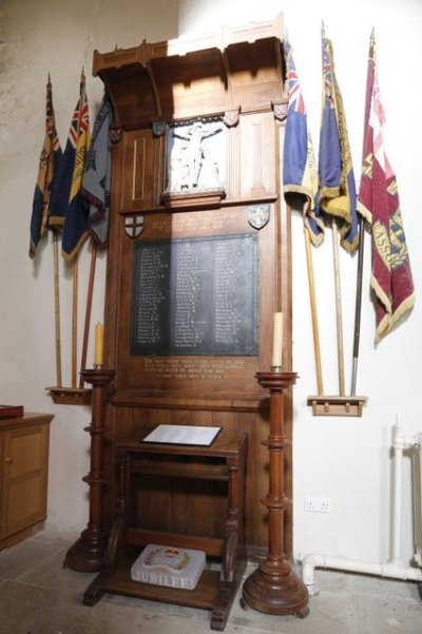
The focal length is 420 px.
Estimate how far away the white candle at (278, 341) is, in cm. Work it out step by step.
Edges: (278, 312), (277, 370)
Actual size: about 27.0 cm
Size in the image = sqrt((278 - 277)^2 + (370 - 312)^2) = 58 px
Distance = focal length * actual size / size in the image = 420 * 27.0 / 58 = 195.5 cm
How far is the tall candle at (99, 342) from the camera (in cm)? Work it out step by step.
Edges: (99, 323), (98, 368)
Actual size: about 24.6 cm
Size in the image = sqrt((99 - 98)^2 + (368 - 323)^2) = 45 px
Distance = focal length * actual size / size in the image = 420 * 24.6 / 45 = 229.6 cm
